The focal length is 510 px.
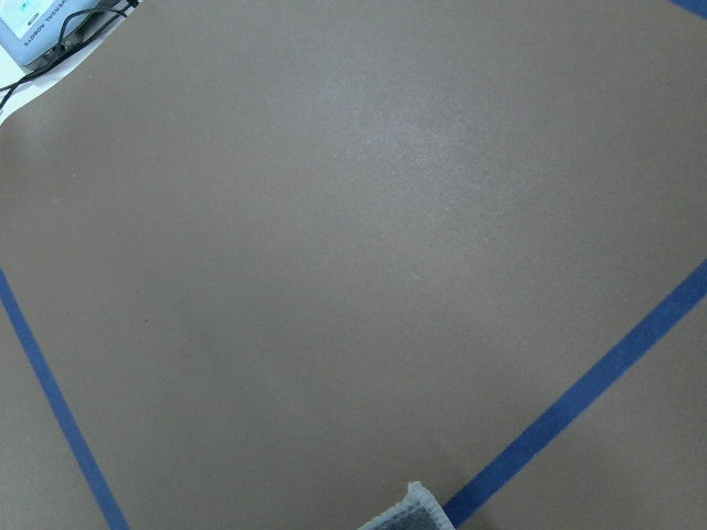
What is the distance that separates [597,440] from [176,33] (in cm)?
36.4

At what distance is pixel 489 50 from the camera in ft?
0.921

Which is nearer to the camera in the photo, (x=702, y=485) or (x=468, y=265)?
(x=702, y=485)

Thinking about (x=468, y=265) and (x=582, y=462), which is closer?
(x=582, y=462)

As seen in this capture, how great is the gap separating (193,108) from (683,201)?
0.287m

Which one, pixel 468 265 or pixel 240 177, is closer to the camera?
pixel 468 265

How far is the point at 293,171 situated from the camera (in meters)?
0.299

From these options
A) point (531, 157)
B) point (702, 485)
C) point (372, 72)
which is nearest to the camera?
point (702, 485)

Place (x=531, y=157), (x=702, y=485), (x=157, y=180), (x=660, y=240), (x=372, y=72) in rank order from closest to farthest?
(x=702, y=485)
(x=660, y=240)
(x=531, y=157)
(x=372, y=72)
(x=157, y=180)

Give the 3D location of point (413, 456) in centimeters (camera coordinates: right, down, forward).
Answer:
(2.8, 8.9, 23.4)

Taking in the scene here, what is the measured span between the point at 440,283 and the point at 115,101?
272mm

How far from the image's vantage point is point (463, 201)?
0.857 ft

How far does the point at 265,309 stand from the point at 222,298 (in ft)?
0.094

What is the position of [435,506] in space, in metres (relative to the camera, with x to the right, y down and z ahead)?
(0.036, 0.106, 0.221)

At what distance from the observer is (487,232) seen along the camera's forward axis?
0.253 metres

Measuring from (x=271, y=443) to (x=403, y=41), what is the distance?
0.777ft

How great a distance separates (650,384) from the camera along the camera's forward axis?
0.213 m

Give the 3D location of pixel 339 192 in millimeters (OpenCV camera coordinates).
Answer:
(-8, -40, 285)

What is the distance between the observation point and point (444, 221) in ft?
0.858

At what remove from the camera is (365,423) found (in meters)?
0.245

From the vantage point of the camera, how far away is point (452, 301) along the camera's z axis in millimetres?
249

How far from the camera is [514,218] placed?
0.251 m

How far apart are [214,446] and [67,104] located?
0.923ft
